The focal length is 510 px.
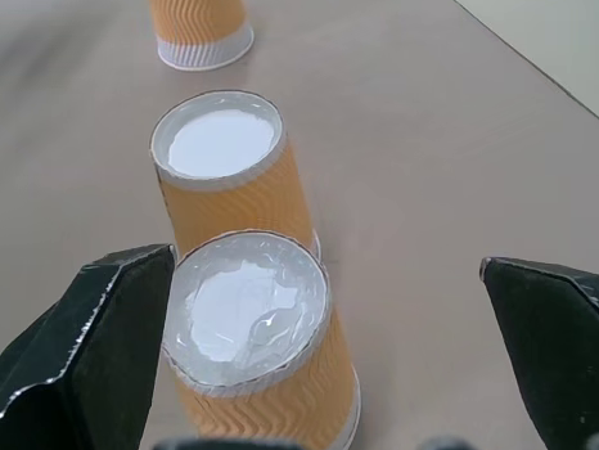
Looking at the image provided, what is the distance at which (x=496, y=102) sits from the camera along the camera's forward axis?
0.326m

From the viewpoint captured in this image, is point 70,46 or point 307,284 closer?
point 307,284

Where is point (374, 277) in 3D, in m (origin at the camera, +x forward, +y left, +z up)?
(0.251, -0.037, -0.026)

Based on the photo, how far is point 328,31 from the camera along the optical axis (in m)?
0.390

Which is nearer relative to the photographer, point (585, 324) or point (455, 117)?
point (585, 324)

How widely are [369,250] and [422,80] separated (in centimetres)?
14.6

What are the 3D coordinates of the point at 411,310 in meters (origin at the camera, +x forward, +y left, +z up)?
(0.238, -0.053, -0.040)

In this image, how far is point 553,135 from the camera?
304 mm

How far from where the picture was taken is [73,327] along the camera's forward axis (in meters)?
0.063

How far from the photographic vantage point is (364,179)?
0.291 m

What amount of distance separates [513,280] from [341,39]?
1.072ft

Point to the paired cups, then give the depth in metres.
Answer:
[259,347], 0.136 metres

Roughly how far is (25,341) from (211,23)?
0.315 metres

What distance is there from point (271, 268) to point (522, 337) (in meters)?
0.078

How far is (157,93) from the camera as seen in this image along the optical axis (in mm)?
354

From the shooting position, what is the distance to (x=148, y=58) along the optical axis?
15.00 inches

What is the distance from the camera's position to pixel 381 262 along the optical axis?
256 mm
